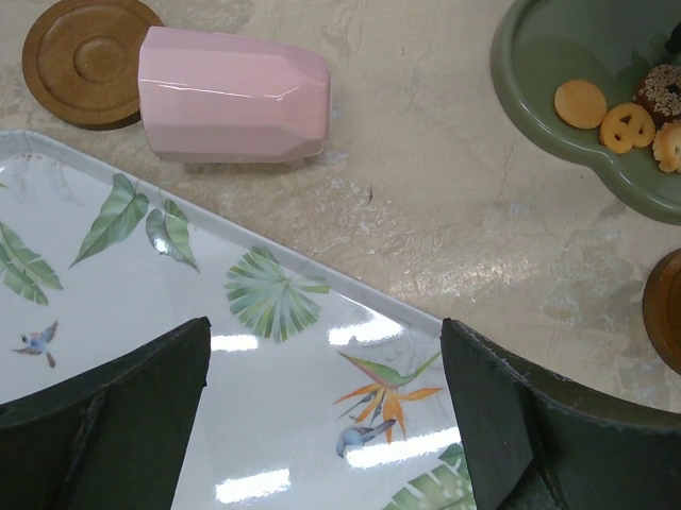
Q1. Suppose the pink faceted cup was the goal and the gripper had been traveling to the left as the camera sees it. Has it stopped short or overshot?
A1. stopped short

Q2. Which direction of camera yaw, right or left, would take the pink faceted cup farther from the middle of the image?
A2. right

Q3. Sliding the round brown wooden saucer located at (x=663, y=287) straight sideways out of the frame, which way is the longer trip, left or right?
A3. left

